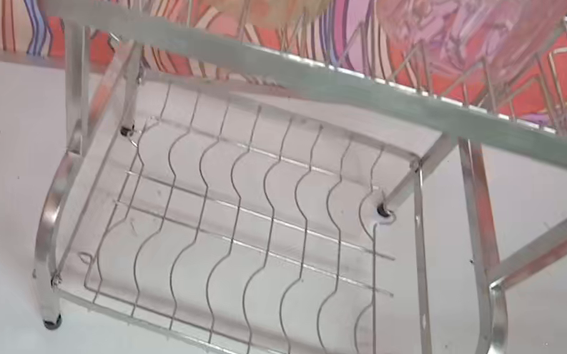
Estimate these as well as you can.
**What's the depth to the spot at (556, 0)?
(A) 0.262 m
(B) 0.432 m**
(A)

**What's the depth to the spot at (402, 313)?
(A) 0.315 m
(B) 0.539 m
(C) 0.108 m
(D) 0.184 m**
(B)

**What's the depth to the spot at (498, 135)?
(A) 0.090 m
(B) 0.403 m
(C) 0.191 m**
(C)

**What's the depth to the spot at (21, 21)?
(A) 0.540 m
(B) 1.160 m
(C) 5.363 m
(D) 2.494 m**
(A)

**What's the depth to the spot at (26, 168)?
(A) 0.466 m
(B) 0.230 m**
(A)

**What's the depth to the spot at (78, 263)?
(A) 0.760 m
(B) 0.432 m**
(B)

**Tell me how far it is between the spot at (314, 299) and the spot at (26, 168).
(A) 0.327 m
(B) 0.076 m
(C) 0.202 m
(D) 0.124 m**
(A)

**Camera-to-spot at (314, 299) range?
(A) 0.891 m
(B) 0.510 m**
(B)

